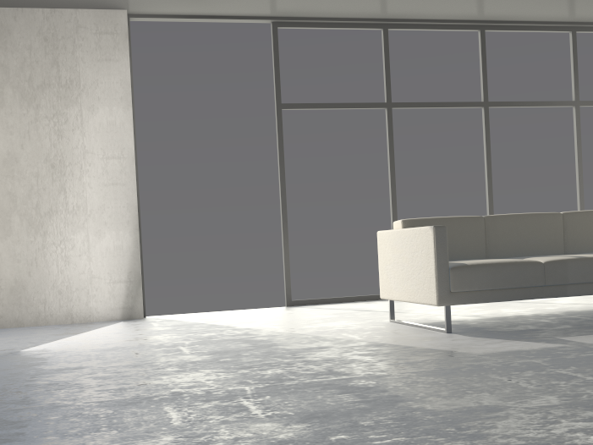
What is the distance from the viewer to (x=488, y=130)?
7126 millimetres

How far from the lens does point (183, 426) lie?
217 centimetres

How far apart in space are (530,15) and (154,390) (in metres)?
5.62

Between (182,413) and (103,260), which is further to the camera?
(103,260)

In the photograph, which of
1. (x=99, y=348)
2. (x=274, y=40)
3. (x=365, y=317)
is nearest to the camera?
(x=99, y=348)

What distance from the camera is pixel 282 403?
2.44 meters

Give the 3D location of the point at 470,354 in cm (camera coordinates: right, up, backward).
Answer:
(76, -58, -333)

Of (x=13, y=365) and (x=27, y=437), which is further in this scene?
(x=13, y=365)

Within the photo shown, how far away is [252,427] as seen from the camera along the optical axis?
2127mm

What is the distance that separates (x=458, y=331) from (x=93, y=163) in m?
3.24

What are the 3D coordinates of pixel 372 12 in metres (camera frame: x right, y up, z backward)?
(0.65, 1.80, -6.61)

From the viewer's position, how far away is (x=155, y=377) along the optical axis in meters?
3.07

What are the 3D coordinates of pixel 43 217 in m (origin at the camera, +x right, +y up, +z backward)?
(-1.99, 0.04, -5.80)

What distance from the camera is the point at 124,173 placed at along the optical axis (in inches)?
236

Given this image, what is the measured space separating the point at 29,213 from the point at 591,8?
5185mm

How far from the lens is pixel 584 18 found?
7268 mm

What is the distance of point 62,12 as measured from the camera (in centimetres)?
593

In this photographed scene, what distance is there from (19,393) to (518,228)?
11.0 feet

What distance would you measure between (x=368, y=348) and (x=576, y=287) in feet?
4.68

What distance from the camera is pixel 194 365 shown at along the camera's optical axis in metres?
3.35

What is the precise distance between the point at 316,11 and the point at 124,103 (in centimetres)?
181

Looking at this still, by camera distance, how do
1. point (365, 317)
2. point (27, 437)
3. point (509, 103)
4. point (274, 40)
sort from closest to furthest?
point (27, 437) → point (365, 317) → point (274, 40) → point (509, 103)

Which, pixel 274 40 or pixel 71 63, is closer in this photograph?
pixel 71 63
